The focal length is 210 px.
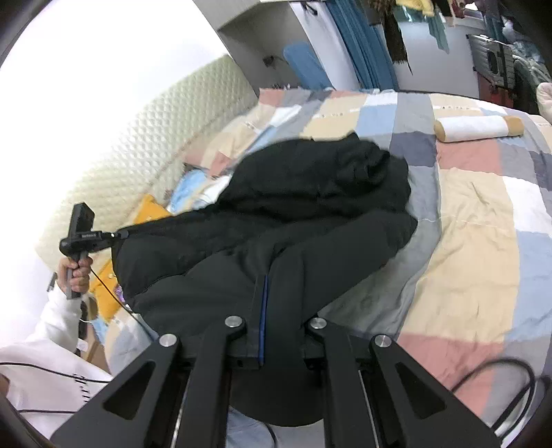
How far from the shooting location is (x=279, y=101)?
111.4cm

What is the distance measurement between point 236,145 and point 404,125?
75.3cm

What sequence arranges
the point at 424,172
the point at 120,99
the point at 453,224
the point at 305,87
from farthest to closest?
1. the point at 305,87
2. the point at 120,99
3. the point at 424,172
4. the point at 453,224

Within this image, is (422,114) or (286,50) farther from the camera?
(286,50)

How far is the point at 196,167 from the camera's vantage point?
42.36 inches

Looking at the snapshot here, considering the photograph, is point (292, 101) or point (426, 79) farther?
point (426, 79)

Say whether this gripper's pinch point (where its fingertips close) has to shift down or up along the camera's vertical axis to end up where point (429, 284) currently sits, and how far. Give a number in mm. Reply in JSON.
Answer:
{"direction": "down", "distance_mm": 61}

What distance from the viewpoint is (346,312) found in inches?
13.10

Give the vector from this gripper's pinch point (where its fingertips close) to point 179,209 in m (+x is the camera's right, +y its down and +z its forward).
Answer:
(-0.421, -0.116, 0.764)

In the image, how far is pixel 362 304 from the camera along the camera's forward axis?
1.072 feet

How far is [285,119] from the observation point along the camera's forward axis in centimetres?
101.5

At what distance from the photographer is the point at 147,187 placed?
3.356 feet

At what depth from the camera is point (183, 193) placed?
1026 mm

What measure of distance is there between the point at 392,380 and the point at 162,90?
150.1 cm

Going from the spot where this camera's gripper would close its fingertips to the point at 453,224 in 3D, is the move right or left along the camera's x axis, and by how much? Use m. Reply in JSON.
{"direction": "right", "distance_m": 0.344}

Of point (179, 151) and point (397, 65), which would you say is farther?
point (397, 65)

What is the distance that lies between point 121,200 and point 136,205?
0.327 feet

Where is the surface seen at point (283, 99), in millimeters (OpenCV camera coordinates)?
(62, -768, 1113)

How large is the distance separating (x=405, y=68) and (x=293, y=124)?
1.78m

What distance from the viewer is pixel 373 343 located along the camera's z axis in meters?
0.06

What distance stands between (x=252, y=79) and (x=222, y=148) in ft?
2.81

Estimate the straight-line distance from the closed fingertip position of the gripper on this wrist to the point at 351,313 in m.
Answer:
0.27

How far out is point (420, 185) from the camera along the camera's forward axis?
0.41 meters

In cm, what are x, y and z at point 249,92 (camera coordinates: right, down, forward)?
(-17.3, -99.3, 133.2)

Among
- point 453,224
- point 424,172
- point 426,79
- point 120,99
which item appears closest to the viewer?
point 453,224

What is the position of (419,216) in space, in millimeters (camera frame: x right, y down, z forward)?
(304, -21, 367)

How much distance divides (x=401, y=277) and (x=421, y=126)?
0.55 metres
